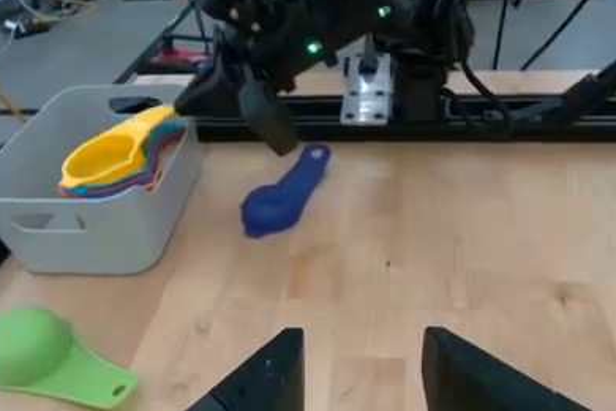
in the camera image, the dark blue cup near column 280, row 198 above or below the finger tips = Above.
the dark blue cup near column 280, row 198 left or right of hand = Left.
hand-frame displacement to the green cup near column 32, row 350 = Left 204 mm, down 112 mm and forward 206 mm.
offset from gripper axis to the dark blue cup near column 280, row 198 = Left 45 mm and down 39 mm.
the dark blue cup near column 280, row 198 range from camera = 451 mm.
